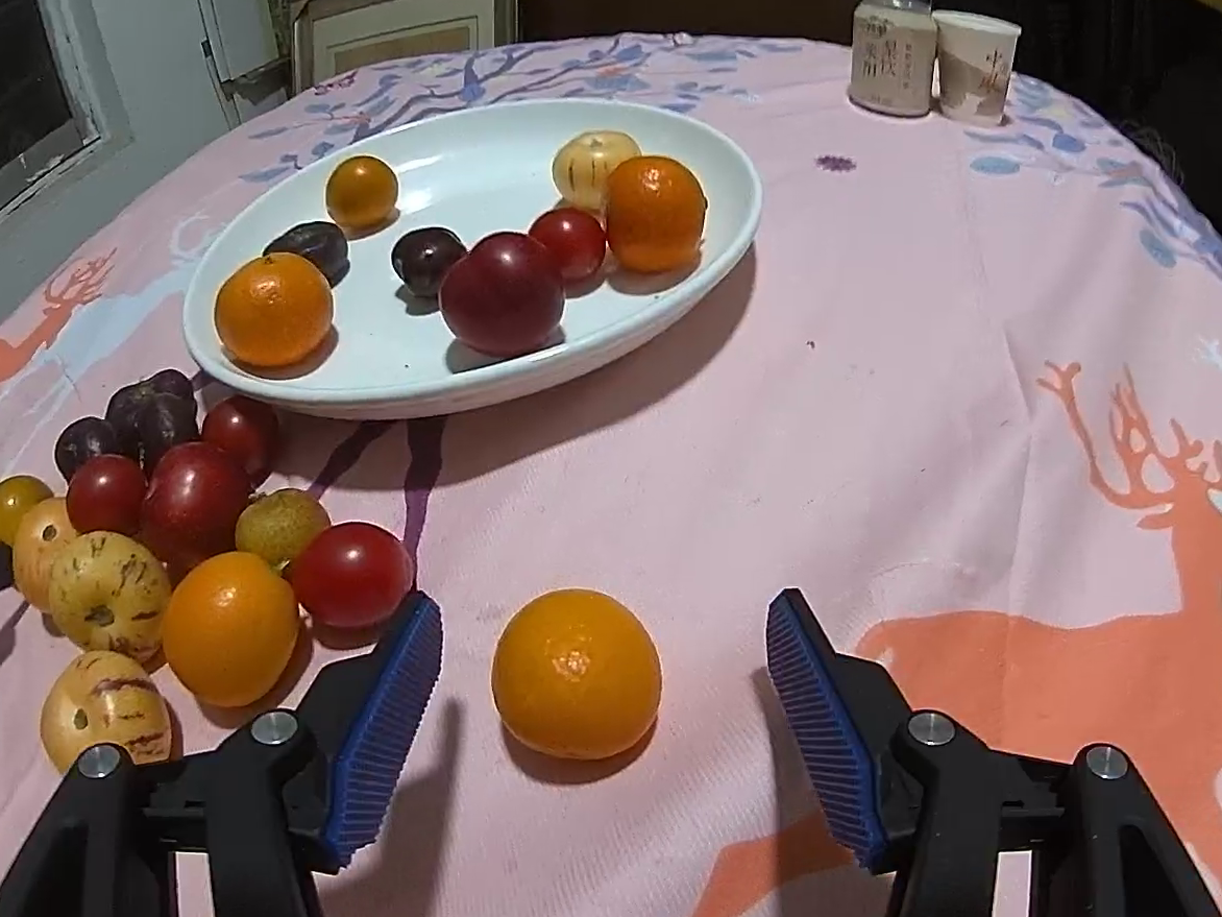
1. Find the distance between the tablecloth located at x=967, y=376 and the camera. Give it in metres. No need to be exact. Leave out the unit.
0.20
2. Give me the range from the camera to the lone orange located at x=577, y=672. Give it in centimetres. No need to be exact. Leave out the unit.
12
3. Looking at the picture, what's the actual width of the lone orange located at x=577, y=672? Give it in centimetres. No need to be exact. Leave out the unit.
4
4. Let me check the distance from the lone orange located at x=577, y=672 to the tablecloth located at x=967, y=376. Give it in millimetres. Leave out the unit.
167
